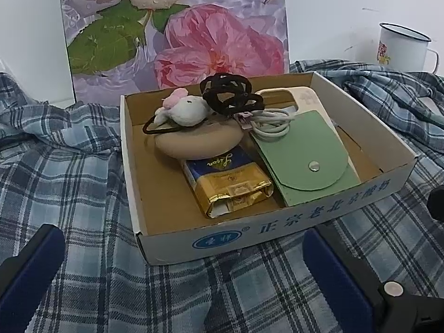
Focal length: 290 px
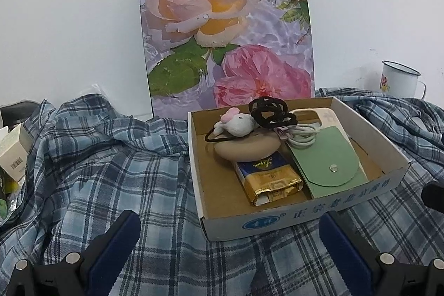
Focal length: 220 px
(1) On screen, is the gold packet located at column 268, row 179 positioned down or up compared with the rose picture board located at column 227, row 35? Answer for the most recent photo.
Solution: down
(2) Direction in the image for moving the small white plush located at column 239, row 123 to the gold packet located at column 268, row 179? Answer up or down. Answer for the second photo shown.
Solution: down
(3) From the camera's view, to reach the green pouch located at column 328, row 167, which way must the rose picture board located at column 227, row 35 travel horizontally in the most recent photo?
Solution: right
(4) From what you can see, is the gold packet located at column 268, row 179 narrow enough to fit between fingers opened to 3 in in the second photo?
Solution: Yes
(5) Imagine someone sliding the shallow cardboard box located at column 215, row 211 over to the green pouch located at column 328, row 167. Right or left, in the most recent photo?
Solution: right
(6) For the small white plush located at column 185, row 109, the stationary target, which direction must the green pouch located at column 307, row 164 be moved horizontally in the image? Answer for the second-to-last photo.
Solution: left
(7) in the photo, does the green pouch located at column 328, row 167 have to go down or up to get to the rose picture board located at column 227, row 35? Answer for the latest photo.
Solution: up
